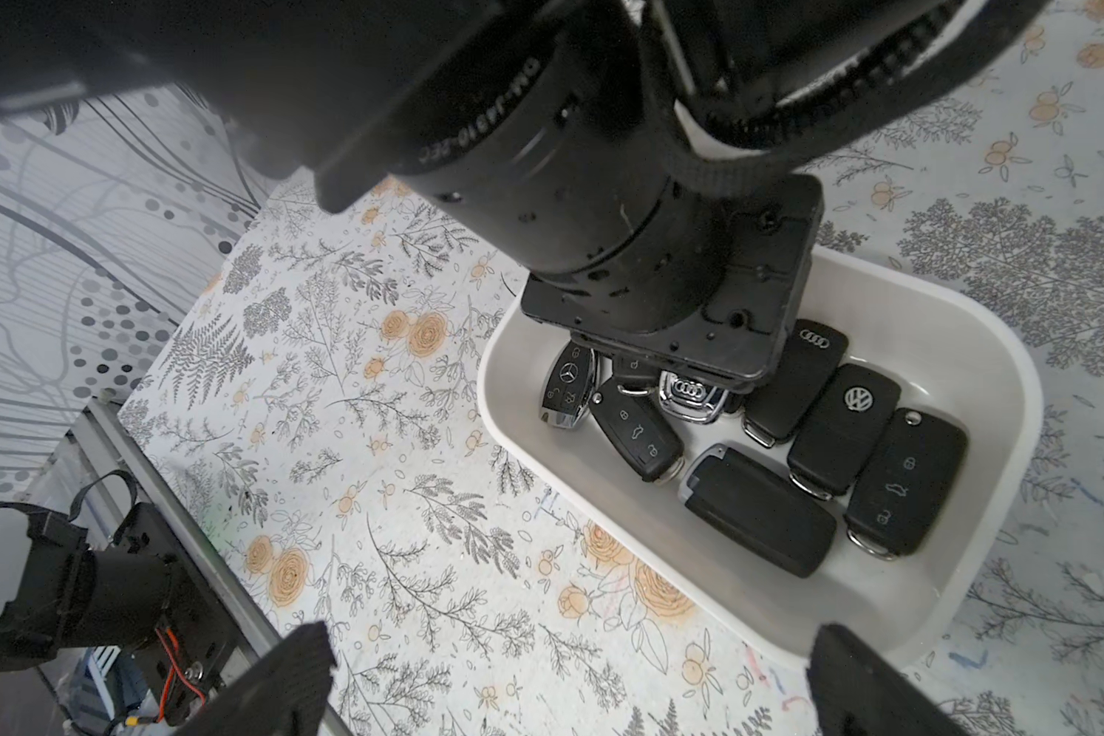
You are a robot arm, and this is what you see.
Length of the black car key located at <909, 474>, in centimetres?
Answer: about 6.9 cm
